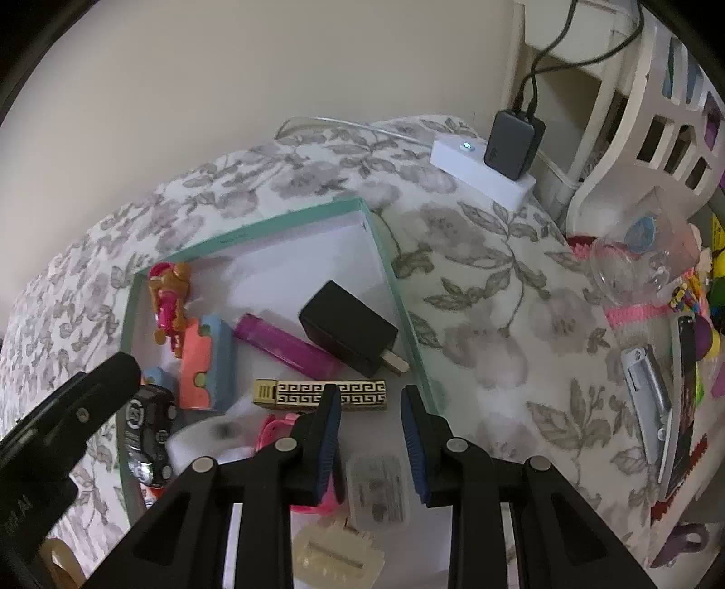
The purple lighter at (286, 347) width? 1.9 cm
So how far away from us is the power strip at (480, 175) in this picture? 24.5 cm
The white watch at (204, 437) and the purple lighter at (286, 347): which is further from the camera? the purple lighter
what is distance between the small translucent white case at (379, 492) and the purple lighter at (286, 347) 10.9 cm
depth check: the black charger at (349, 329) vs the teal-rimmed box at (254, 230), which is farther the teal-rimmed box
